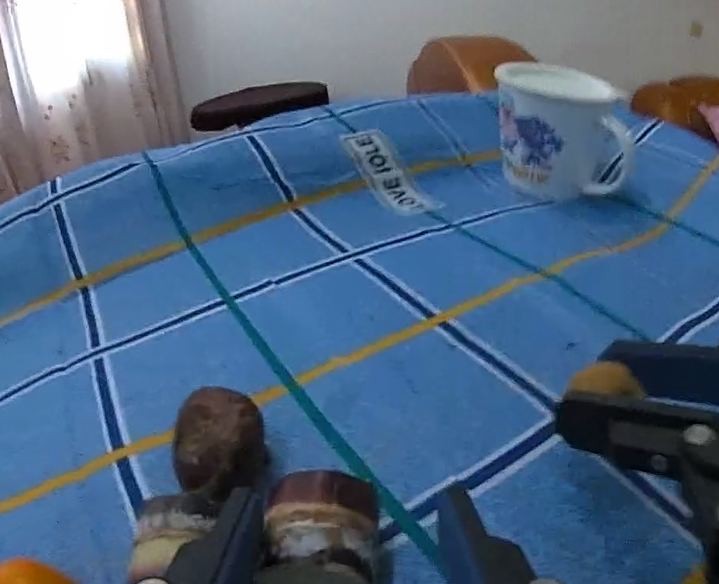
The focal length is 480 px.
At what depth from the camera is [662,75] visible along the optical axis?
2076mm

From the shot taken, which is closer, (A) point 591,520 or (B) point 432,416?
(A) point 591,520

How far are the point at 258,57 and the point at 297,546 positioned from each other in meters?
2.478

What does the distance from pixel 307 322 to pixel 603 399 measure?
14.7 centimetres

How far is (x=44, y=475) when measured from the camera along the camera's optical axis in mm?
156

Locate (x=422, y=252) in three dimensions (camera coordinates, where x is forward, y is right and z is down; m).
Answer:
(0.280, 0.037, -0.024)

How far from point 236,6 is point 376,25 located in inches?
27.22

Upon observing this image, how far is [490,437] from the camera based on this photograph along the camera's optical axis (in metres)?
0.163

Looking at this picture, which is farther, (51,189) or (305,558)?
(51,189)

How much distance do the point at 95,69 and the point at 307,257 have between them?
185.8 centimetres

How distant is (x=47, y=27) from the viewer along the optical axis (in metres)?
1.203

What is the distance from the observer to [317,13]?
206.4cm

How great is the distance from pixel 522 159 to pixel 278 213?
189mm

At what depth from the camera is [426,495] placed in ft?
0.478

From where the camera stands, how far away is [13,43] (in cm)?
102.3

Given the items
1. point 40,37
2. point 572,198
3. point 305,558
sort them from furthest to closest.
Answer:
1. point 40,37
2. point 572,198
3. point 305,558

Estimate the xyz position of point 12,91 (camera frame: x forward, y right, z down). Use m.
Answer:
(1.062, -1.021, -0.673)

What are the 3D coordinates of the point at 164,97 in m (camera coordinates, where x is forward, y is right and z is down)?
(2.034, -0.916, -0.982)

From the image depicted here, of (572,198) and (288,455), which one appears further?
(572,198)

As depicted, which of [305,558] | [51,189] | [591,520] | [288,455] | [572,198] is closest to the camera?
[305,558]

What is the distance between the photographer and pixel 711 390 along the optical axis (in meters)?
0.114

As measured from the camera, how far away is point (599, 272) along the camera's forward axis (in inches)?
10.02

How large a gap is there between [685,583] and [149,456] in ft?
0.656
